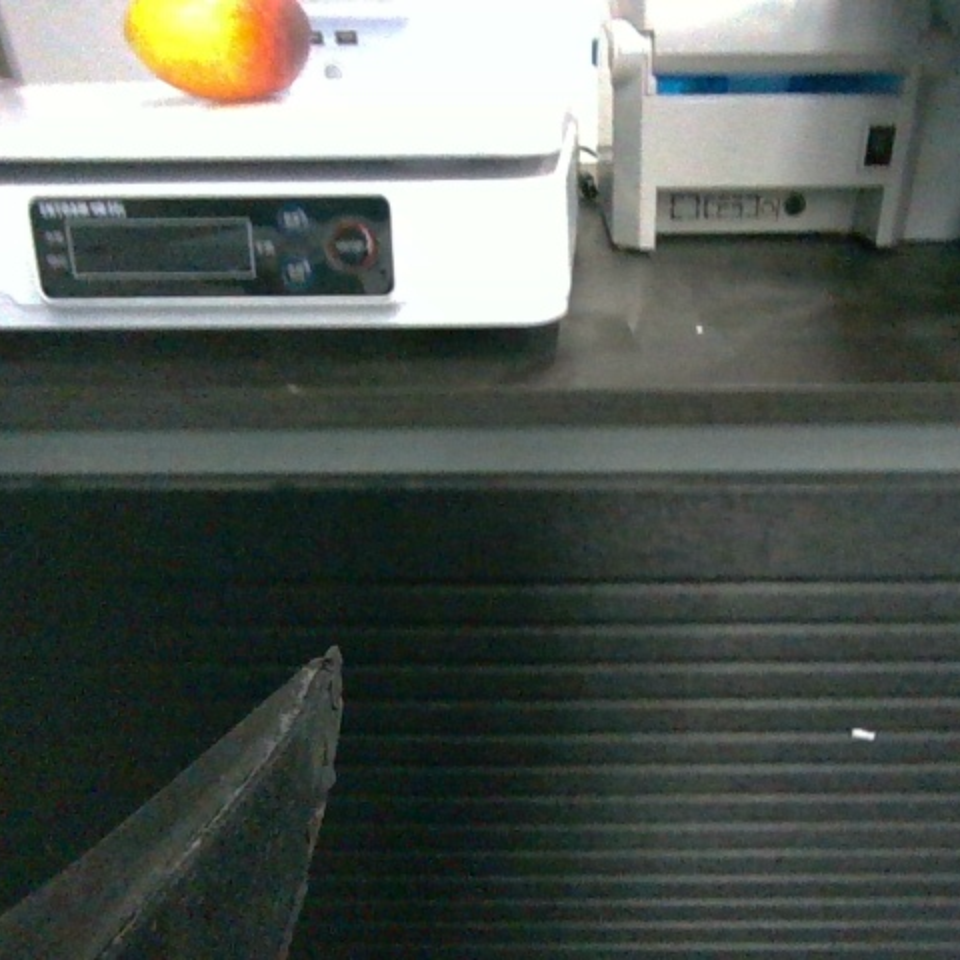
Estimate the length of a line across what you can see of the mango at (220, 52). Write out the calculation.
Physical span ≈ 8.2 cm
Opposite edges: (135, 52), (309, 52)
Apparent span = 309 - 135 = 174 px
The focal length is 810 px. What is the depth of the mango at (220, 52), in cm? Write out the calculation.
Depth = focal length * physical span / apparent span = 810 * 8.2 / 174 = 38.2 cm
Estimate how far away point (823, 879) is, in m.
0.426
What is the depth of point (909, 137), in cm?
44.4
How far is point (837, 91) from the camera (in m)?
0.439
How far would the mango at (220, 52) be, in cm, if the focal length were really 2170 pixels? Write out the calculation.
Depth = focal length * physical span / apparent span = 2170 * 8.2 / 174 = 102.3 cm
